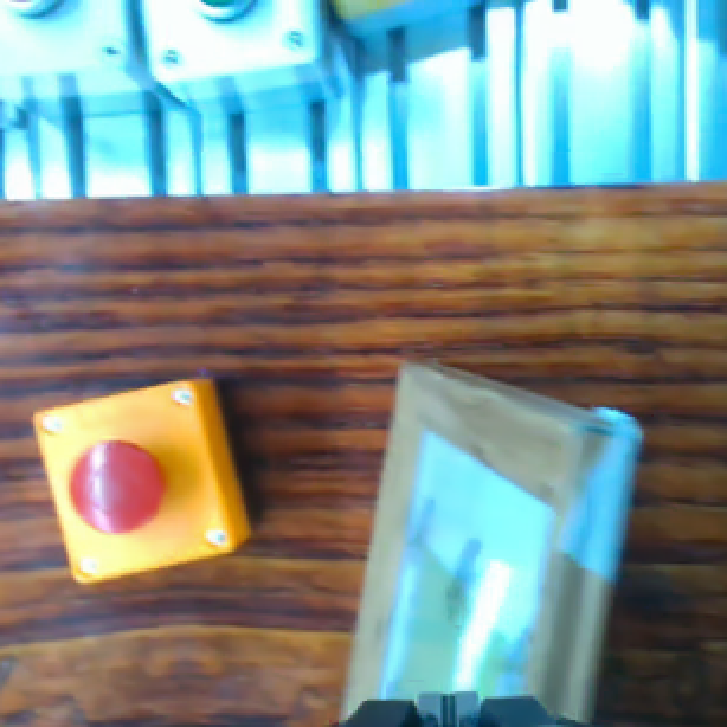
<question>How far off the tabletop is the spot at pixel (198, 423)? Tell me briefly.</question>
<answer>Its height is 6.3cm.</answer>
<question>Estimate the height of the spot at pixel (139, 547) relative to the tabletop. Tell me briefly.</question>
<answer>Its height is 7.1cm.</answer>
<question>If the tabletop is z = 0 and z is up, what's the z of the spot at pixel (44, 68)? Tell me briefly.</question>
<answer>It's 7.5cm up.</answer>
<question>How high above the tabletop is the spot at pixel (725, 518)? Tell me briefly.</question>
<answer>It's 0.0cm up.</answer>
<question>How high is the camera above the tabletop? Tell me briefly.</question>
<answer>It's 52.0cm up.</answer>
